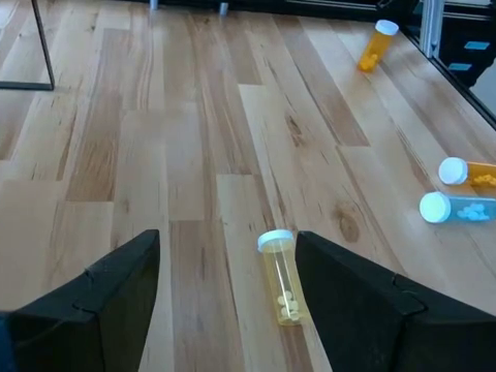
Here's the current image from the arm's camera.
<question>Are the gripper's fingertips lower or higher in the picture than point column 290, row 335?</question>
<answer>higher</answer>
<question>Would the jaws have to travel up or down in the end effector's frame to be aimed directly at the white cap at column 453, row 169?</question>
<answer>down</answer>
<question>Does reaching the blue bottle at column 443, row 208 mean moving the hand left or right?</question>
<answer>right</answer>
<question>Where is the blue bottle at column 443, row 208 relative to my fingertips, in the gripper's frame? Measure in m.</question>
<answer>0.196 to the right; 0.058 down; 0.167 forward</answer>
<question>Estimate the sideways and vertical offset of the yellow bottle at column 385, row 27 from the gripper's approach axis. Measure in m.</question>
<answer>0.216 to the right; 0.104 up</answer>
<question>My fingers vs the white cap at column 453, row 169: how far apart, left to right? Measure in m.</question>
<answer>0.232 to the right</answer>
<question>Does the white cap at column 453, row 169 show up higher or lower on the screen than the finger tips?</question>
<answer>higher</answer>
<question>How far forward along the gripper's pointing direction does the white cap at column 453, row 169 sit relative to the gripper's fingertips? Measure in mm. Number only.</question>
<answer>214</answer>
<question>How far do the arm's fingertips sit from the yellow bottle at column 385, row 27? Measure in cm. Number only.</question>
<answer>43.4</answer>
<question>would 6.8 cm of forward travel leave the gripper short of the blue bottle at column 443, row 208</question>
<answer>yes</answer>
